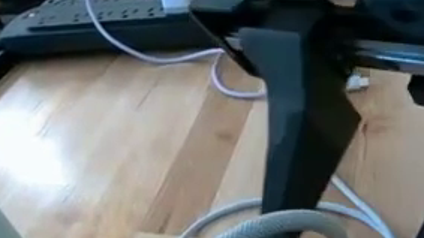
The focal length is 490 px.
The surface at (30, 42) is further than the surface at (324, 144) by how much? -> by 37.7 centimetres
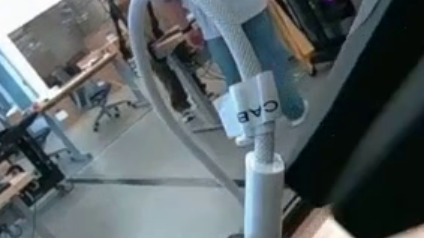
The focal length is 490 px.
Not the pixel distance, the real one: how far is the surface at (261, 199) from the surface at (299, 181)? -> 1.1 centimetres
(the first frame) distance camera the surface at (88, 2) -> It's about 52.9 centimetres away.
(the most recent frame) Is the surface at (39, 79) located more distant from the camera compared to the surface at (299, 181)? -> Yes.
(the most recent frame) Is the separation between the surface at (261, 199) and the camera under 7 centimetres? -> No.
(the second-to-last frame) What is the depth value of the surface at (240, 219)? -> Maybe 29.5 centimetres.
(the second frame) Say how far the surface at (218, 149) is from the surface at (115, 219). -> Close to 91.5 centimetres.
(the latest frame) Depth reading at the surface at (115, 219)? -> Its depth is about 354.2 centimetres.
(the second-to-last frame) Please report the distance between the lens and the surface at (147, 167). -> I'd estimate 36.1 centimetres.
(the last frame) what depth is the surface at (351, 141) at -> 9.8 centimetres from the camera.
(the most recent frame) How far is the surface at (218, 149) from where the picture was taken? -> Roughly 353.1 centimetres from the viewpoint.
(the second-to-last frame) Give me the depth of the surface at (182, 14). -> Roughly 48.2 centimetres.
